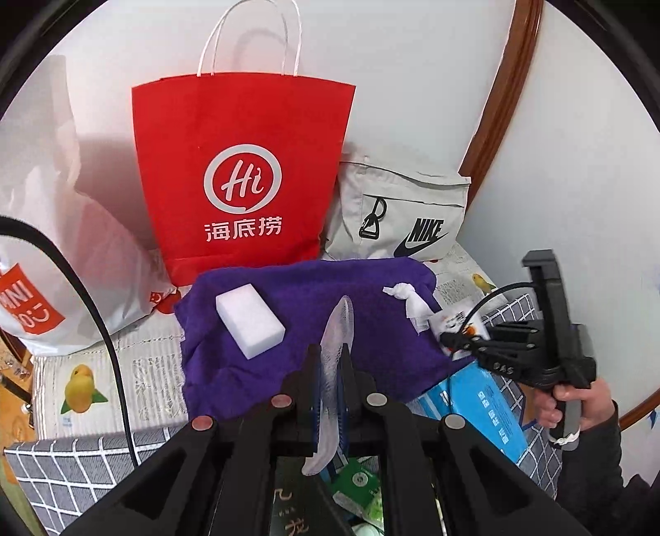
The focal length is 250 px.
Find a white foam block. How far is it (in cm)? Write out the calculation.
Position in the image: (250, 322)
Opposite edges: (228, 332), (268, 307)
Size in pixels = √((268 − 228)² + (332 − 307)²) = 47 px
True size ≈ 5.5 cm
Distance from the camera = focal length × true size ÷ size in pixels = 250 × 5.5 ÷ 47 = 29.3 cm
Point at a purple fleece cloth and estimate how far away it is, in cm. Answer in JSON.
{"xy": [313, 325], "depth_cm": 32.7}
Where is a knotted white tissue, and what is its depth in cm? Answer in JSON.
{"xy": [412, 305], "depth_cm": 36.7}
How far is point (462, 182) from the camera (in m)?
0.428
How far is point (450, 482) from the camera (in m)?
0.042
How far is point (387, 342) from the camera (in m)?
0.333
